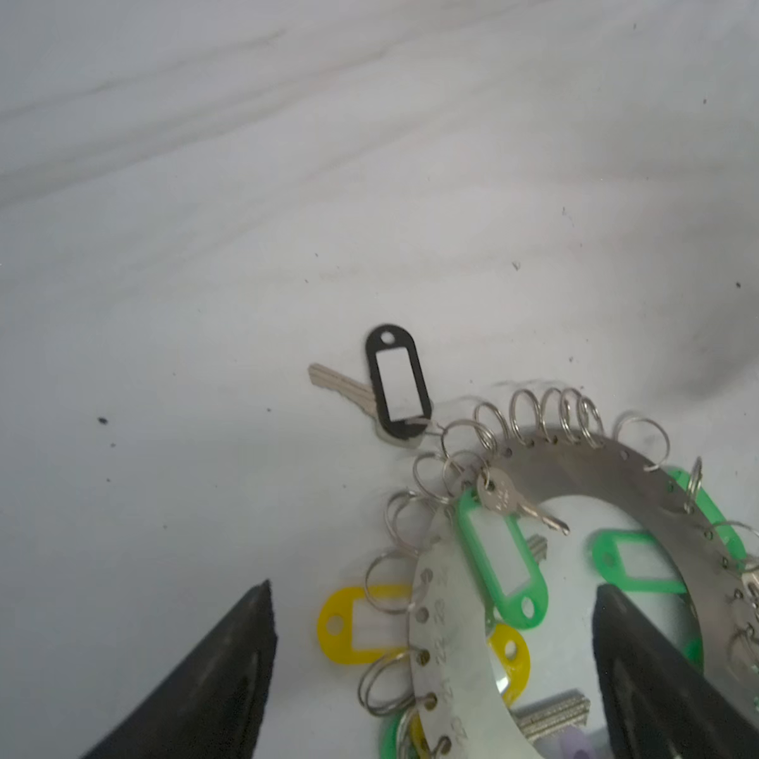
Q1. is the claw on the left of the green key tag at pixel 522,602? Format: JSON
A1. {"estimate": true}

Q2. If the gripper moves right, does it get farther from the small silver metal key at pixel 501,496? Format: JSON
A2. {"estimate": false}

